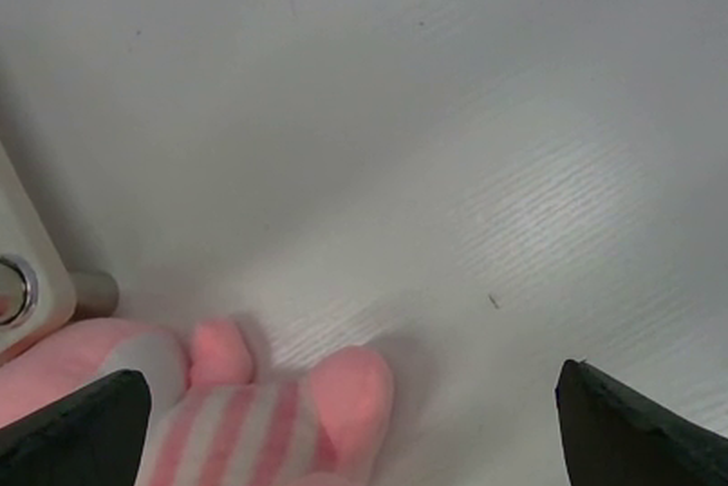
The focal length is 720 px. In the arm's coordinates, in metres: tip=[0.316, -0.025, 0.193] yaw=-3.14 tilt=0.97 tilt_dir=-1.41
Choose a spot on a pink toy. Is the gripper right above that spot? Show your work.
Pink toy: pixel (253, 470)
Where the gripper would land: (451, 364)
Offset right in the picture ≈ -0.065 m
Offset up in the picture ≈ -0.037 m
Picture right, in the arm's axes = (cos(yaw), sin(yaw)) = (cos(-3.14), sin(-3.14)) = (-1.000, -0.002)
Picture up, in the arm's axes = (-sin(yaw), cos(yaw)) = (0.002, -1.000)
Move = offset right * picture right + offset up * picture up = -0.065 * (-1.000, -0.002) + (-0.037) * (0.002, -1.000) = (0.065, 0.037) m
Goal = tip + move = (0.316, -0.025) + (0.065, 0.037) = (0.381, 0.012) m
Distance to move = sqrt(0.065^2 + 0.037^2) = 0.075 m
Lined up (within 0.02 m)? 0.075 >= 0.02, so no
